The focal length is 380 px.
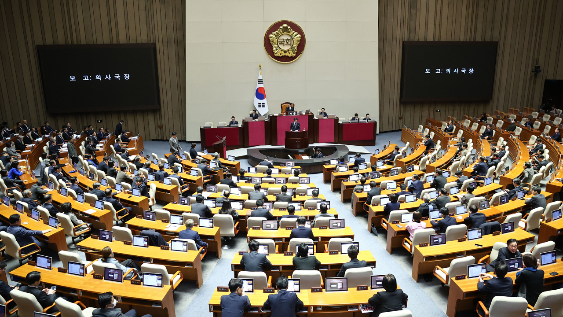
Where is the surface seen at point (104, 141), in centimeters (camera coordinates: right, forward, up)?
(-726, 1559, 68)

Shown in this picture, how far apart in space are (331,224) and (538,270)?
11.8 feet

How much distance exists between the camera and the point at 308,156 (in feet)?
50.7

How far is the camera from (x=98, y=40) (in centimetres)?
1803

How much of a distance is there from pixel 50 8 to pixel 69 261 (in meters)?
15.7

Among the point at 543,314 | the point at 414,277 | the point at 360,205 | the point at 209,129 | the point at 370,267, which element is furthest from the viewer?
the point at 209,129

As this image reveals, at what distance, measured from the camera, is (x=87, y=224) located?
333 inches

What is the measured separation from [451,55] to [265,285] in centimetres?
1897

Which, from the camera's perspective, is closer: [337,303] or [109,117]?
[337,303]

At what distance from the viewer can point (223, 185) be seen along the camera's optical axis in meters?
10.4

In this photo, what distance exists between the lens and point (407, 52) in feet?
65.6

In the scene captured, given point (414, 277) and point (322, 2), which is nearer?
point (414, 277)

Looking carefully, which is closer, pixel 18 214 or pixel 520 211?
pixel 18 214

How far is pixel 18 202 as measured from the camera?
332 inches

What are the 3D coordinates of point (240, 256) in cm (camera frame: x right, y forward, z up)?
(-72, 662, -172)

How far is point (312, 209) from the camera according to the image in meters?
8.95

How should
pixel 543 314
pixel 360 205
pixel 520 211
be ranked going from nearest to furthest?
pixel 543 314, pixel 520 211, pixel 360 205

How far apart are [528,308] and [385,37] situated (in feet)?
56.5

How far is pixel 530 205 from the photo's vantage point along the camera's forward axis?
27.7 ft

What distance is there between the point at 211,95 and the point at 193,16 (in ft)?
12.5

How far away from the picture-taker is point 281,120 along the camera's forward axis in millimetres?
17828

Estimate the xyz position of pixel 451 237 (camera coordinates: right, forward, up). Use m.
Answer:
(3.17, 7.10, -1.47)

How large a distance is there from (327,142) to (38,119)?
552 inches
